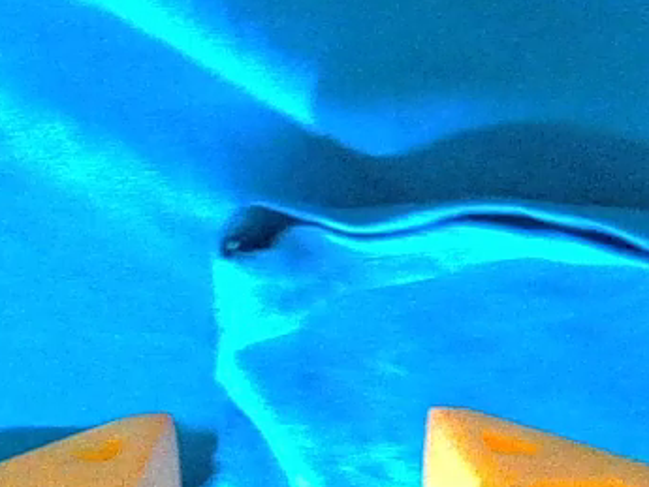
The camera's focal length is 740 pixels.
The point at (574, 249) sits 141 millimeters from the camera.
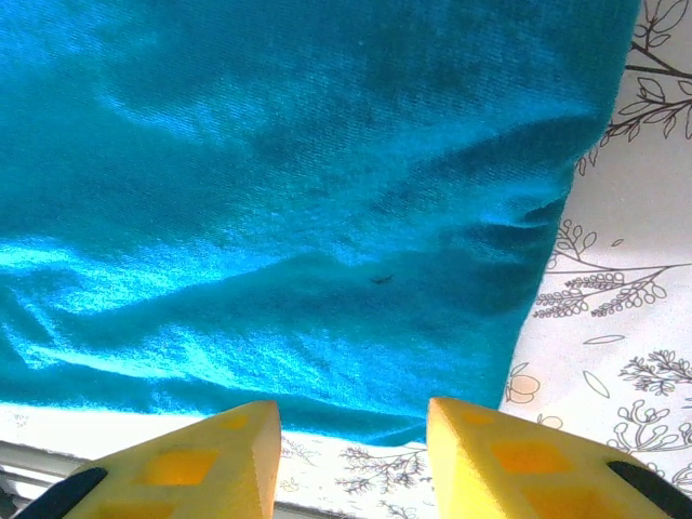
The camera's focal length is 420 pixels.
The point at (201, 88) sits 94 millimeters from the camera.
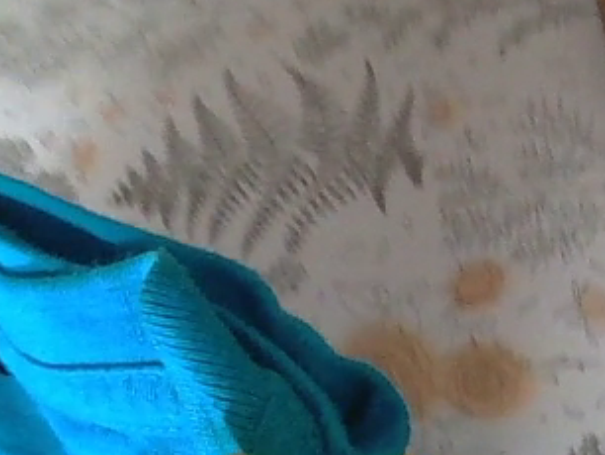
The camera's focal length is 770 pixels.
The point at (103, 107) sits 406 millimeters from the camera.
